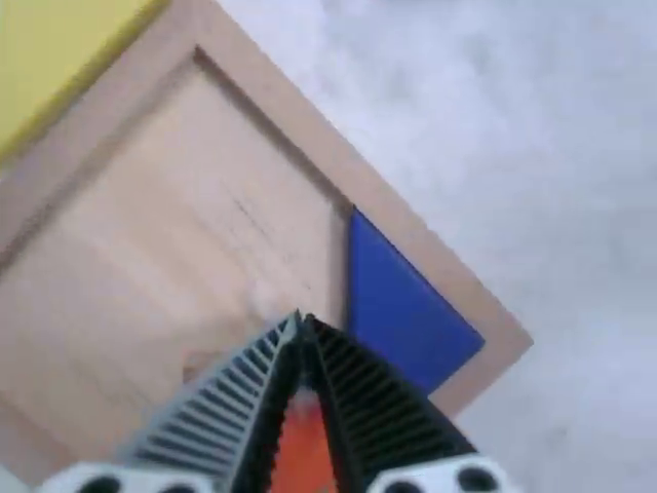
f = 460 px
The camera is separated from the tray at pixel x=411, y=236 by 5 in.
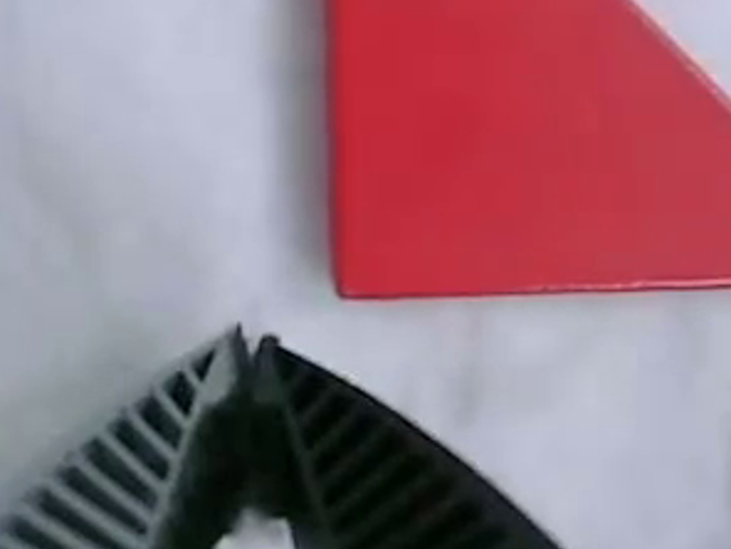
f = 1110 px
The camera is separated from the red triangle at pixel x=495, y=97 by 5 in.
